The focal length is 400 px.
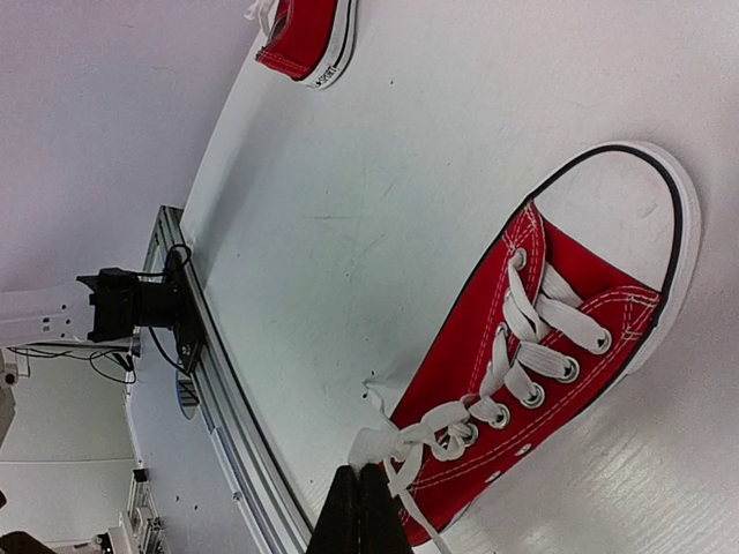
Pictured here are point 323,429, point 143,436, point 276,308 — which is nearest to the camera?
point 323,429

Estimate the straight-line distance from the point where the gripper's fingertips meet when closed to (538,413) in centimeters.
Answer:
7.4

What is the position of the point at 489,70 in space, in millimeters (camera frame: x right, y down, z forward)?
(79, -129, 216)

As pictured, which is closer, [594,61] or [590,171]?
[590,171]

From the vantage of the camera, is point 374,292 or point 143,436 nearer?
point 374,292

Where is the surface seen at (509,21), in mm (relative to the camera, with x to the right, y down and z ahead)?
(94, -163, 205)

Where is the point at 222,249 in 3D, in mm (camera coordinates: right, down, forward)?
(-171, -35, 470)

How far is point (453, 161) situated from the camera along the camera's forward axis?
23.3cm

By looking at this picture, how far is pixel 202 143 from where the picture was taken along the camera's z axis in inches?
22.57

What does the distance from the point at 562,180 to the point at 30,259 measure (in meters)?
0.76

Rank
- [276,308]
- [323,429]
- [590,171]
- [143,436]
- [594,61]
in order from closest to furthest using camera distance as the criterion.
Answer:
[590,171], [594,61], [323,429], [276,308], [143,436]

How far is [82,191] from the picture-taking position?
51.3 centimetres

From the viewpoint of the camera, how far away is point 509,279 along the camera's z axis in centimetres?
15.6

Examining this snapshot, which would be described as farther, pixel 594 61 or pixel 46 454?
pixel 46 454

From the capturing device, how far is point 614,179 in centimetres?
12.3

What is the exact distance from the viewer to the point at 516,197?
0.657 ft

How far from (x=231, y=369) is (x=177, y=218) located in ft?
1.06

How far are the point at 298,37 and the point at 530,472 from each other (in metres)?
0.36

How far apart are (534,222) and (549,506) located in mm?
142

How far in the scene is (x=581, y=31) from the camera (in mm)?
171

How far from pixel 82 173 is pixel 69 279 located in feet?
0.70

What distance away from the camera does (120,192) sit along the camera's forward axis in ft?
1.81

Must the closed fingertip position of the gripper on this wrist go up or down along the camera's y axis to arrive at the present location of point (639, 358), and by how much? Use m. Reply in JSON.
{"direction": "up", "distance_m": 0.020}

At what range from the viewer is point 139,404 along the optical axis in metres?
0.72

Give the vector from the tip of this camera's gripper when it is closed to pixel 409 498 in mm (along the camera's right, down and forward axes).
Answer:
(18, 43, 58)

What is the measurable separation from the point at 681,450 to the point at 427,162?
218mm

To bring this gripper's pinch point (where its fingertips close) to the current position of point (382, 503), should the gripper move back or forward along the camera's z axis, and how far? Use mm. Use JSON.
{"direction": "back", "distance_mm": 20}
